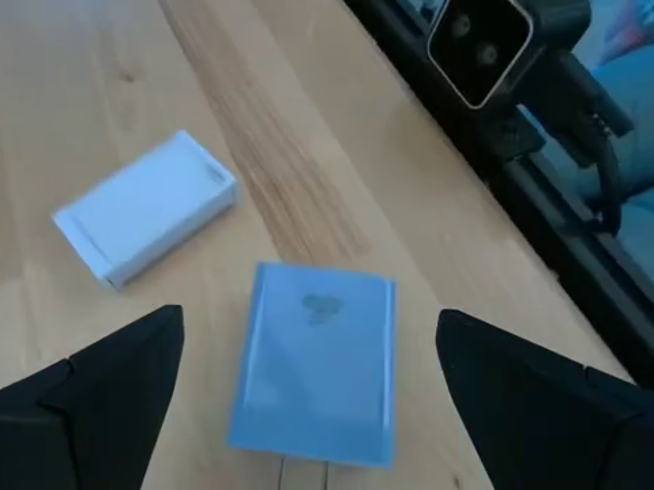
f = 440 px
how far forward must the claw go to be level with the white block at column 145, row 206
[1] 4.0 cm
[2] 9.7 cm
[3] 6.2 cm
[3] 6.2 cm
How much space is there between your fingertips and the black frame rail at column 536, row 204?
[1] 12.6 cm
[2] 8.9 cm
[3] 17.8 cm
[1] 12.6 cm
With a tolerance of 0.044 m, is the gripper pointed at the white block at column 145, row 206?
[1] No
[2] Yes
[1] No
